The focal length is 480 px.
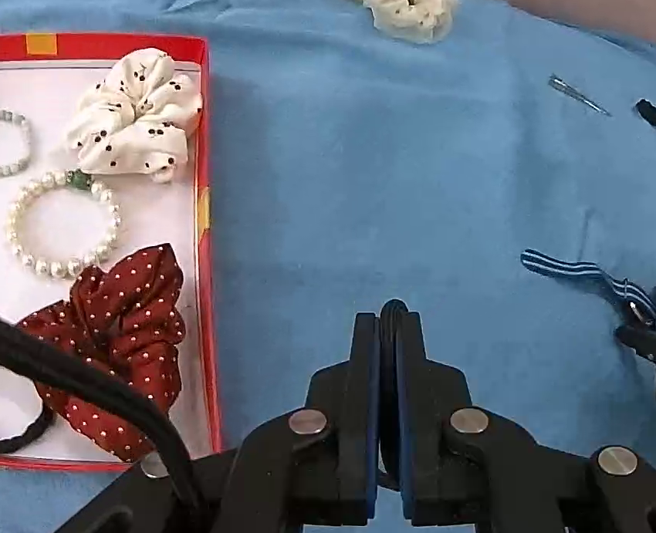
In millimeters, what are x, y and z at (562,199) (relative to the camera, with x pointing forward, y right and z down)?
(352, 191, -52)

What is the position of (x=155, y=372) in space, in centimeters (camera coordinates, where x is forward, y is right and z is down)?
(18.3, -7.1, 4.4)

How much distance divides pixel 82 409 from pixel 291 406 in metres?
0.101

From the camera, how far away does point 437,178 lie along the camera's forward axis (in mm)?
324

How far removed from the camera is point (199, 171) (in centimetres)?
25.2

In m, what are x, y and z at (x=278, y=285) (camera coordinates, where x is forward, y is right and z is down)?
(0.257, -0.027, 0.011)

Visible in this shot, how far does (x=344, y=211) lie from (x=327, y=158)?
1.60 inches

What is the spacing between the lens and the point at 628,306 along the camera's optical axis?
1.018ft

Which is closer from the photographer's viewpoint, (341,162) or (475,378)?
(475,378)

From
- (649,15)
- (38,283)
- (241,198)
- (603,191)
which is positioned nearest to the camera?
(38,283)

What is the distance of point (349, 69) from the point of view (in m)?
0.350

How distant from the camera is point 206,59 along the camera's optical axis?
0.280 meters

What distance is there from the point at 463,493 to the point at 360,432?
19mm

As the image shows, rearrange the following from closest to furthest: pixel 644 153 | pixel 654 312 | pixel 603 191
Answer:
pixel 654 312
pixel 603 191
pixel 644 153

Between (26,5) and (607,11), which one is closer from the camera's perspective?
(26,5)

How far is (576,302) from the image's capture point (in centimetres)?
30.4

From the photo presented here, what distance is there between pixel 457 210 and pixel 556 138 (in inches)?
6.30

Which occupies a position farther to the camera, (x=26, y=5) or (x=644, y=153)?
(x=644, y=153)

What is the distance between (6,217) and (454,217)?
0.282 metres

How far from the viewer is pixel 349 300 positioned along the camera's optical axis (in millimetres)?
264

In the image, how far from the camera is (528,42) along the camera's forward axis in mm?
468

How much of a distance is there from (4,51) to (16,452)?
26.0 cm

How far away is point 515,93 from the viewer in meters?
0.396
